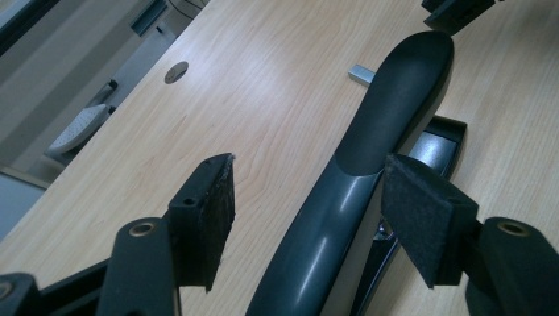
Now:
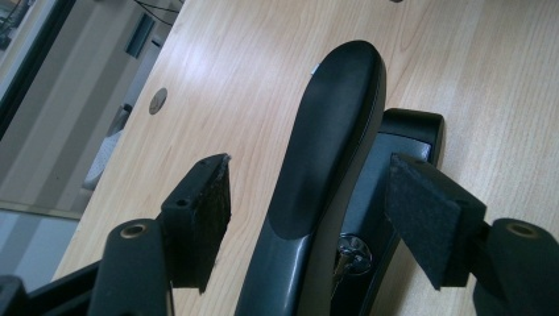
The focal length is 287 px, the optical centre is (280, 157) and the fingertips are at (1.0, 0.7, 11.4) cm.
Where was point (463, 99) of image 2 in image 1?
[485, 114]
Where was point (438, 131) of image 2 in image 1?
[463, 134]
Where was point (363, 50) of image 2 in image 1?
[440, 39]
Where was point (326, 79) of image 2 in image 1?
[399, 61]
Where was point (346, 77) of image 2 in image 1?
[421, 60]
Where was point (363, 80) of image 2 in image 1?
[438, 64]
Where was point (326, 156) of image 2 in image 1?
[395, 121]
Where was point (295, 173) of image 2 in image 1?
[365, 132]
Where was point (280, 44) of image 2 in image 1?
[317, 43]
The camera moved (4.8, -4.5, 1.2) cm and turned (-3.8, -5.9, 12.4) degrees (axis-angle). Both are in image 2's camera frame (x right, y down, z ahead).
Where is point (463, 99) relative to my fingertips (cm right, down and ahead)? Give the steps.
Same point in image 1: (485, 114)
Lens distortion: small
Corrected for the turn = (485, 114) rotated by (3.8, 5.9, -12.4) degrees = (519, 39)
Shift in y = 39 - 99 = -60 px
Pixels from centre = 39 - 157 = -118 px
Depth = (focal length × move down - pixels from centre × move ahead) / shift = (287 × (-4.5) - (-118) × 1.2) / (-60) = (-1291.5 - (-141.6)) / (-60) = -1149.9 / (-60) = 19.2 cm
Right of the camera ≈ 12.4 cm
Down from the camera ≈ -3.9 cm
Offset = (right, down, depth) - fingertips = (12.4, -3.9, 19.2) - (1.0, 0.7, 11.4) = (11.4, -4.6, 7.8) cm
Is that point where the fingertips would close? no
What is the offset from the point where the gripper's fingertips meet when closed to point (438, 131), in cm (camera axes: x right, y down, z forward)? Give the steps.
Same point in image 1: (463, 134)
Lens distortion: small
Corrected for the turn = (463, 134) rotated by (3.8, 5.9, -12.4) degrees = (498, 67)
Shift in y = 67 - 131 = -64 px
Pixels from centre = 67 - 157 = -90 px
Depth = (focal length × move down - pixels from centre × move ahead) / shift = (287 × (-4.5) - (-90) × 1.2) / (-64) = (-1291.5 - (-108)) / (-64) = -1183.5 / (-64) = 18.5 cm
Right of the camera = (x - centre x) × depth / focal length = (438 - 280) × 18.5 / 287 = 10.2 cm
Down from the camera = (y - centre y) × depth / focal length = (131 - 157) × 18.5 / 287 = -1.7 cm
Offset = (right, down, depth) - fingertips = (10.2, -1.7, 18.5) - (1.0, 0.7, 11.4) = (9.2, -2.4, 7.1) cm
Is that point where the fingertips would close? no
